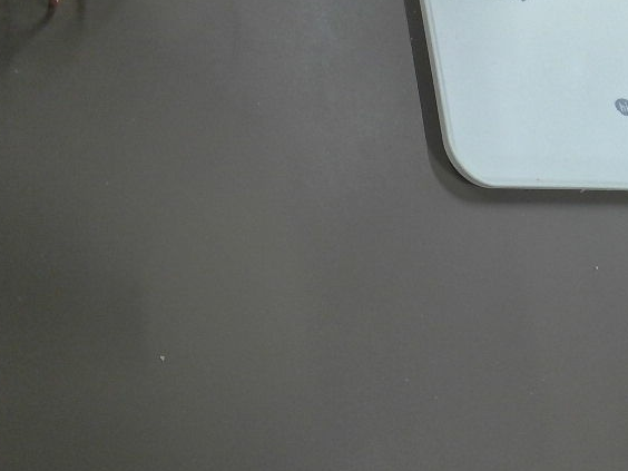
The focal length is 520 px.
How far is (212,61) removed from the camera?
31.1cm

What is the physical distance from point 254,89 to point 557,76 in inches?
10.11

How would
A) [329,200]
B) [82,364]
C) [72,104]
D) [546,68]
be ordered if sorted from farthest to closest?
[546,68] → [329,200] → [72,104] → [82,364]

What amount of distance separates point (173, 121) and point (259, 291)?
10.8 cm

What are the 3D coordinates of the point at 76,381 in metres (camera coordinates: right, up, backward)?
(-0.112, -0.069, -0.247)

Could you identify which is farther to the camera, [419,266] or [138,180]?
[419,266]

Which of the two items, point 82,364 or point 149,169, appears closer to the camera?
point 82,364

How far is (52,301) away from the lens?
0.252 metres

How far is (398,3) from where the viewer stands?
0.374 meters

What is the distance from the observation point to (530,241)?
36.5 cm

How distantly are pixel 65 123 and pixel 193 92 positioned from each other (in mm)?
71

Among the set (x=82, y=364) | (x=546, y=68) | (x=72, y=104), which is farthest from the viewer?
(x=546, y=68)

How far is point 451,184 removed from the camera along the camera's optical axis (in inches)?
13.88

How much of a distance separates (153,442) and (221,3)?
10.05 inches

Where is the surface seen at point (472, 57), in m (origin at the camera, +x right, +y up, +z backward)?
(0.119, 0.134, -0.386)

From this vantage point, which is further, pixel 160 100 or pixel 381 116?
pixel 381 116

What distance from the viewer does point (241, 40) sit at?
32.1 cm

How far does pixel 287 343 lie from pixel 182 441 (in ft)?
0.236

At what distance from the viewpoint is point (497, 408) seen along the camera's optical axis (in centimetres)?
32.3

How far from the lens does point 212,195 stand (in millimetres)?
292

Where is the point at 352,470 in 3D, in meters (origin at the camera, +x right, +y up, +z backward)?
(0.021, -0.128, -0.283)

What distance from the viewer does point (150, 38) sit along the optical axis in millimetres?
301

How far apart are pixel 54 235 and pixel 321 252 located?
142 mm
